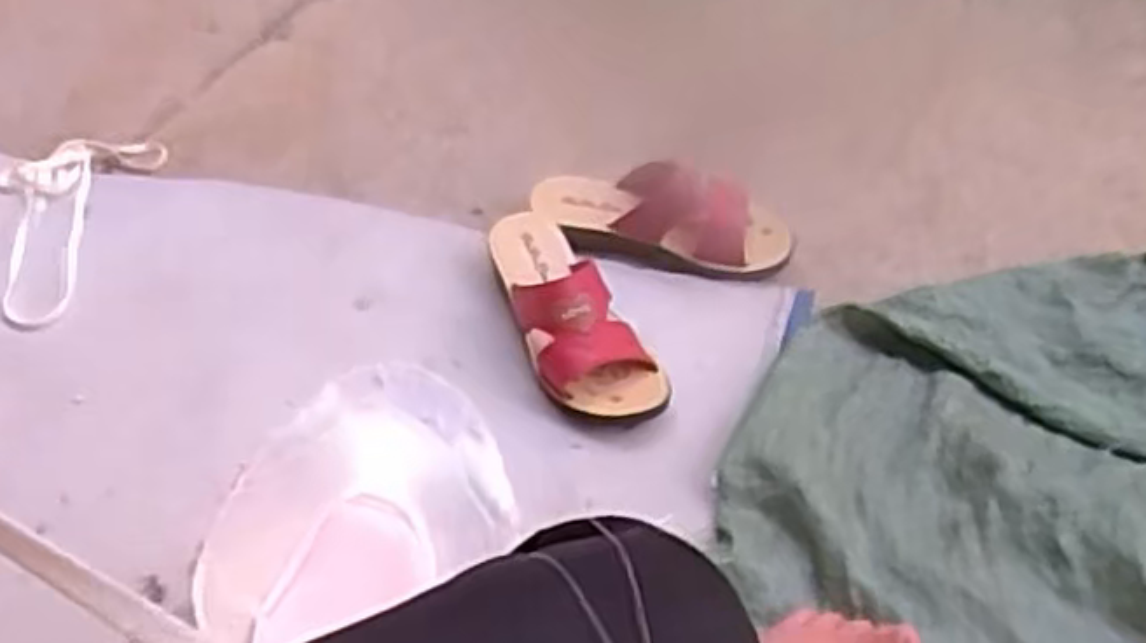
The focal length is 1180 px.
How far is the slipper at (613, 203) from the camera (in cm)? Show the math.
Opposite edges: (529, 205), (792, 249)
Real size across the line of sight ≈ 23.6 cm
Apparent size = √((792 - 529)² + (249 - 205)²) = 267 px
Distance = focal length × real size / apparent size = 1180 × 23.6 / 267 = 104.3 cm
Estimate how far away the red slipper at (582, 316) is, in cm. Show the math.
Opposite edges: (500, 219), (628, 418)
Real size across the line of sight ≈ 19.3 cm
Apparent size = √((628 - 500)² + (418 - 219)²) = 237 px
Distance = focal length × real size / apparent size = 1180 × 19.3 / 237 = 96.1 cm
